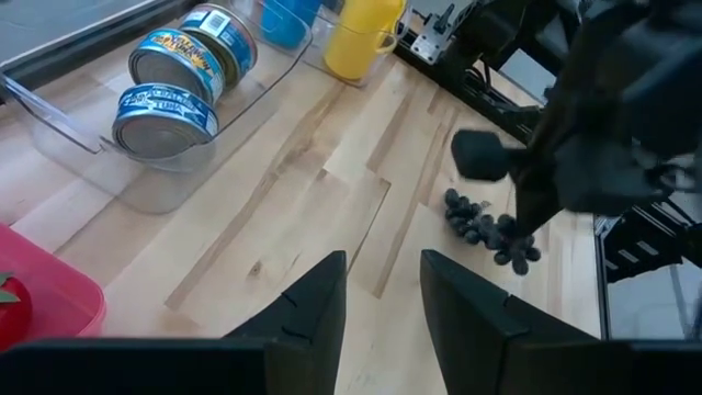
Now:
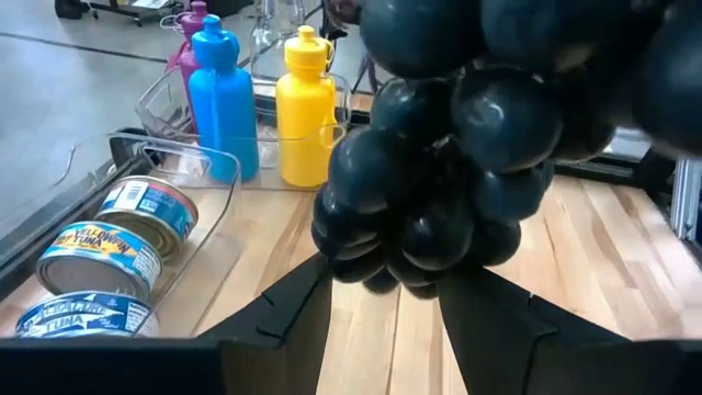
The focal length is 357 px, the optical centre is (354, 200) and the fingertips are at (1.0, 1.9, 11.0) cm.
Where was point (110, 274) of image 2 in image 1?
[188, 83]
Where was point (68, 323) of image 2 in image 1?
[172, 107]
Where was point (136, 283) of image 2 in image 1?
[206, 98]
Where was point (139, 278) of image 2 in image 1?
[210, 95]
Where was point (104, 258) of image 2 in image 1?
[192, 68]
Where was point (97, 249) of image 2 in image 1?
[188, 59]
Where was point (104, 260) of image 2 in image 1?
[192, 70]
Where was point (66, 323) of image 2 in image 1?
[170, 106]
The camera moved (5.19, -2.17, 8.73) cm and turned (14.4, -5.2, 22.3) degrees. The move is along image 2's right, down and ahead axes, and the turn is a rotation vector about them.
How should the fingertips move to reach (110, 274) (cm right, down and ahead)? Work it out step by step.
Same point in image 1: (188, 83)
Lens distortion: small
With the camera's turn undone = (188, 83) rotated by (-14.4, 5.2, -22.3) degrees = (216, 237)
Parallax in x = 216 - 110 = 106 px
Pixels from centre = 216 - 354 = -138 px
Depth = (focal length * move right - pixels from centre * move ahead) / parallax = (357 * 5.19 - (-138) * 8.73) / 106 = (1852.83 - (-1204.74)) / 106 = 3057.57 / 106 = 28.8 cm
Right of the camera: about -20.0 cm
Down from the camera: about 6.1 cm
Offset = (right, down, depth) - fingertips = (-20.0, 6.1, 28.8) - (1.0, 1.9, 11.0) = (-21.0, 4.2, 17.8) cm
Between the fingers? no
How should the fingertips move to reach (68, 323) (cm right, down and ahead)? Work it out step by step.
Same point in image 1: (172, 107)
Lens distortion: small
With the camera's turn undone = (172, 107) rotated by (-14.4, 5.2, -22.3) degrees = (208, 264)
Parallax in x = 208 - 68 = 140 px
Pixels from centre = 208 - 354 = -146 px
Depth = (focal length * move right - pixels from centre * move ahead) / parallax = (357 * 5.19 - (-146) * 8.73) / 140 = (1852.83 - (-1274.58)) / 140 = 3127.41 / 140 = 22.3 cm
Right of the camera: about -18.1 cm
Down from the camera: about 7.8 cm
Offset = (right, down, depth) - fingertips = (-18.1, 7.8, 22.3) - (1.0, 1.9, 11.0) = (-19.1, 5.9, 11.3) cm
Between the fingers? no
